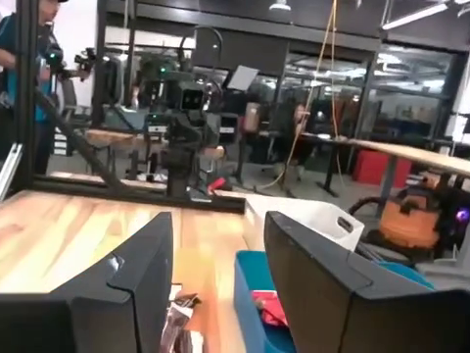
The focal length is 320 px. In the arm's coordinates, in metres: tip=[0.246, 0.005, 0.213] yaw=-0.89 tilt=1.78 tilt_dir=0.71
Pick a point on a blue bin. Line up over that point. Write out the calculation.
Blue bin: pixel (258, 338)
Spot straight below the gripper: below the image
Gap right in the image ≈ 0.067 m
Gap up in the image ≈ 0.159 m
Image right, in the arm's axes = (cos(yaw), sin(yaw)) = (cos(-0.89), sin(-0.89)) = (0.629, -0.777)
Image up, in the arm's axes = (-sin(yaw), cos(yaw)) = (0.777, 0.629)
Move = gap right * image right + gap up * image up = 0.067 * (0.629, -0.777) + 0.159 * (0.777, 0.629) = (0.166, 0.048) m
New position = tip + move = (0.246, 0.005) + (0.166, 0.048) = (0.412, 0.053) m
Distance to move = sqrt(0.166^2 + 0.048^2) = 0.173 m
Lined up to begin with (within 0.02 m)? 0.173 >= 0.02, so no
